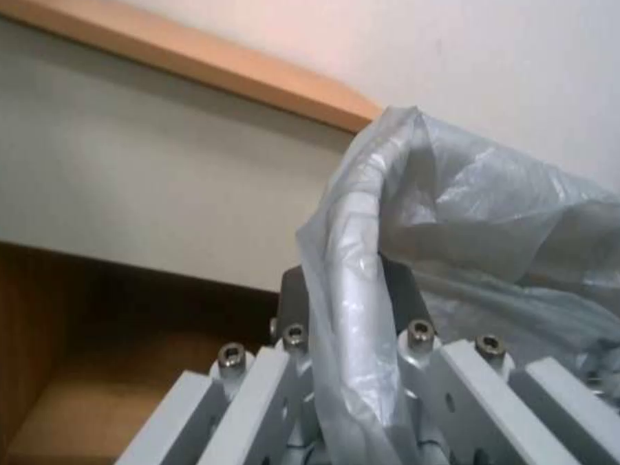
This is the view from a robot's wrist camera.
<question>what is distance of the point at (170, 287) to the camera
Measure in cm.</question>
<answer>66.8 centimeters</answer>
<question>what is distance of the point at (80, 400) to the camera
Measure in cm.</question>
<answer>45.5 centimeters</answer>
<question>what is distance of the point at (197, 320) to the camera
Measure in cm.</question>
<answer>62.7 centimeters</answer>
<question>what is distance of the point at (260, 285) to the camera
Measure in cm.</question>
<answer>36.8 centimeters</answer>
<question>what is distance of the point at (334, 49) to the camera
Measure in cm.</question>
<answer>58.5 centimeters</answer>
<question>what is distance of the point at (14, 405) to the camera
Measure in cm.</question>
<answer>38.9 centimeters</answer>
